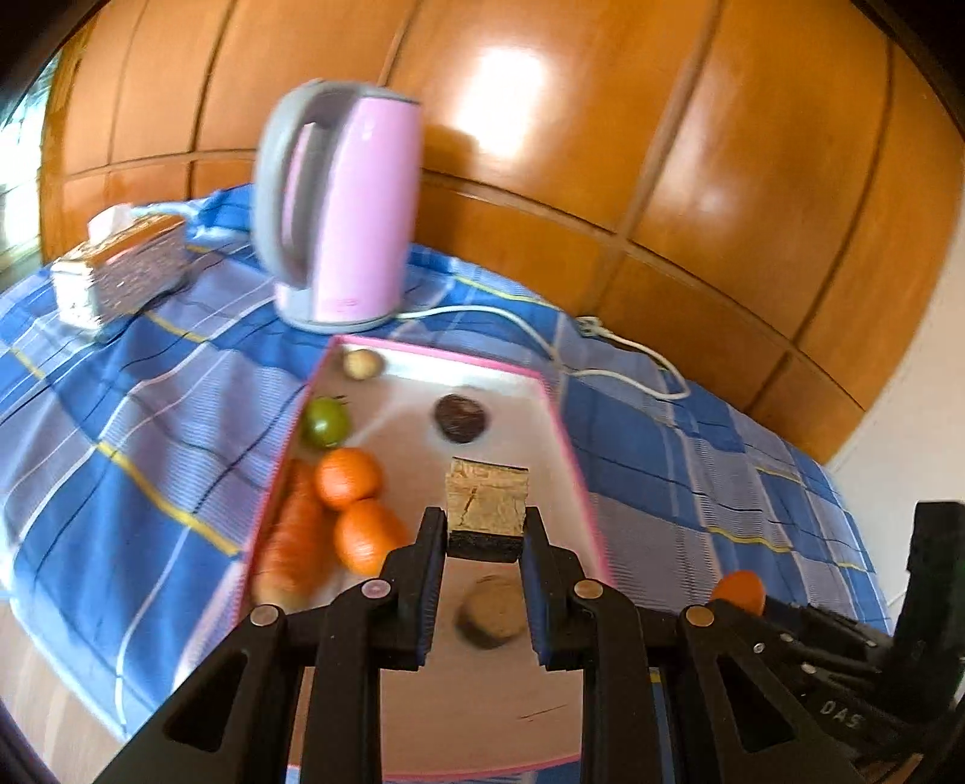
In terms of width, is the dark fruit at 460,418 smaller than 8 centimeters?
yep
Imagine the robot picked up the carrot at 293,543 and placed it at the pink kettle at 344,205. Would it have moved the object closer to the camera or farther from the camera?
farther
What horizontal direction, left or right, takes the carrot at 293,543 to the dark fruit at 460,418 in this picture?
right
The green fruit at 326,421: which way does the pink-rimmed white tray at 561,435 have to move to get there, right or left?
left
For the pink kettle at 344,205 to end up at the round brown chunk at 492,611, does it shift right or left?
right
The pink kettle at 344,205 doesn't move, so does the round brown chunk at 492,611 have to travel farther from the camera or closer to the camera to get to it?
farther
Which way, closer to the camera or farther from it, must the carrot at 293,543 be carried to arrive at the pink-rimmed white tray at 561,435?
farther
